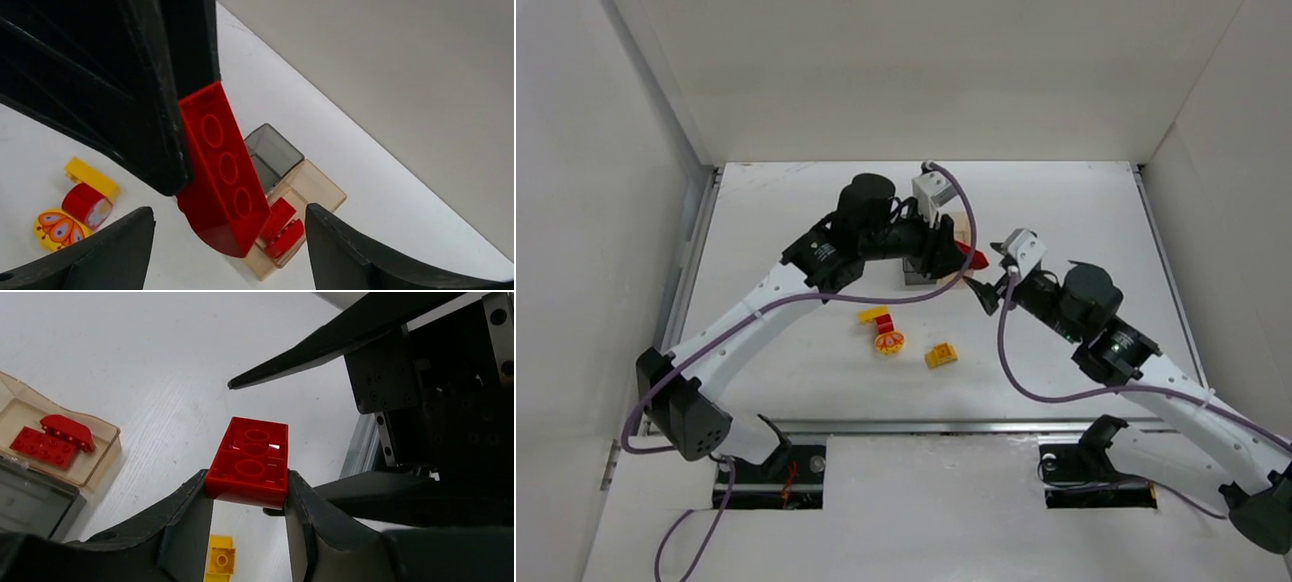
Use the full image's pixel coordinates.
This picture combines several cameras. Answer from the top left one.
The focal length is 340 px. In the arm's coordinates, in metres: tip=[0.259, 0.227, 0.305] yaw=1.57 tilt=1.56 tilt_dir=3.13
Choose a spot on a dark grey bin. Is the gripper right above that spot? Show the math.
Dark grey bin: at (272, 150)
Where the gripper would land: (229, 212)
Offset right in the image ≈ 0.128 m
Offset up in the image ≈ 0.273 m
Image right, in the arm's axes = (cos(yaw), sin(yaw)) = (cos(1.57), sin(1.57)) = (0.001, 1.000)
Image up, in the arm's axes = (-sin(yaw), cos(yaw)) = (-1.000, 0.001)
Move = offset right × image right + offset up × image up = 0.128 × (0.001, 1.000) + 0.273 × (-1.000, 0.001) = (-0.273, 0.128) m
New position = tip + move = (0.259, 0.227) + (-0.273, 0.128) = (-0.014, 0.355) m
Distance to move = √((-0.273)² + 0.128²) = 0.302 m
Lined up (within 0.02 m)? 0.302 ≥ 0.02, so no
